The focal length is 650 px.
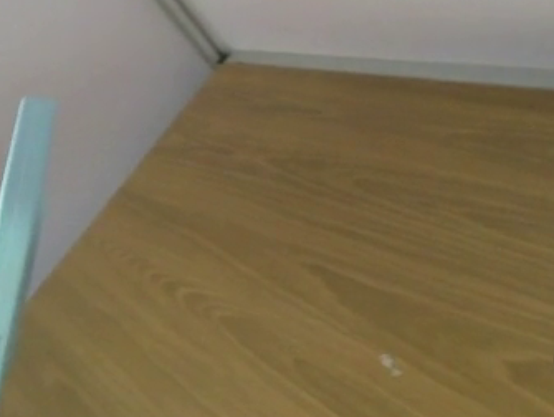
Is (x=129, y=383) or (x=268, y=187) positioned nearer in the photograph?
(x=129, y=383)

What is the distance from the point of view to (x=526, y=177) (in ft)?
1.603

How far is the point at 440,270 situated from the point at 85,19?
543 mm

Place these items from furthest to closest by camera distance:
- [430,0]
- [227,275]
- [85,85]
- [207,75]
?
[207,75], [85,85], [227,275], [430,0]

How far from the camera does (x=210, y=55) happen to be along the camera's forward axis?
0.894m

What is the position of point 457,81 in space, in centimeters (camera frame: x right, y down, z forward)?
(16.5, -11.6, 59.0)

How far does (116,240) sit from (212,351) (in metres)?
0.238

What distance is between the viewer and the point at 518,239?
46.2cm

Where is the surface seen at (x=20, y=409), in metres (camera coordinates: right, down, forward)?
(-0.254, 0.198, 0.651)

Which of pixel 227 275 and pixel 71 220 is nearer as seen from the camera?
pixel 227 275

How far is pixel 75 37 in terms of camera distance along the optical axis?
30.57 inches

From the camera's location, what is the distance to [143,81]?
850mm

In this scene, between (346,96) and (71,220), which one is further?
(71,220)

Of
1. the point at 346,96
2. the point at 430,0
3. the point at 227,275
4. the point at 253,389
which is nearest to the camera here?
the point at 253,389

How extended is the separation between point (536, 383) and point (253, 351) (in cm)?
21.8

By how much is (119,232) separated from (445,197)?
0.388 metres

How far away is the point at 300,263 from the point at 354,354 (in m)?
0.107

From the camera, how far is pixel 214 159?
73.0 centimetres

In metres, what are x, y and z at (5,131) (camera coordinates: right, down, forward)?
(-0.322, -0.091, 0.750)

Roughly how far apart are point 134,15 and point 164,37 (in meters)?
0.052

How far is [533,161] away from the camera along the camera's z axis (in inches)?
19.48

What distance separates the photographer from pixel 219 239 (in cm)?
64.2

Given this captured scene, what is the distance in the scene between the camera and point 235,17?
792mm
